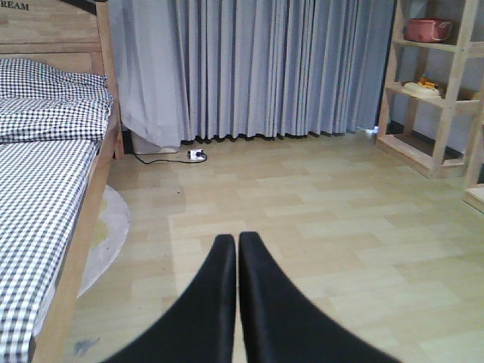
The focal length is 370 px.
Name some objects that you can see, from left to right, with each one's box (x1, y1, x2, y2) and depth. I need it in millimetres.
1. wooden bed: [0, 0, 123, 363], 2297 mm
2. checkered pillow: [0, 98, 110, 143], 1558 mm
3. checkered mattress: [0, 140, 98, 363], 1177 mm
4. checkered pillow: [0, 59, 112, 105], 2096 mm
5. round rug: [78, 185, 130, 297], 1826 mm
6. gray curtain: [110, 0, 393, 146], 2721 mm
7. white power strip: [188, 149, 205, 160], 2700 mm
8. wooden shelf: [377, 135, 466, 178], 2516 mm
9. wooden shelf: [386, 85, 479, 115], 2210 mm
10. wooden shelf: [393, 38, 484, 58], 2122 mm
11. red box: [405, 18, 452, 42], 2346 mm

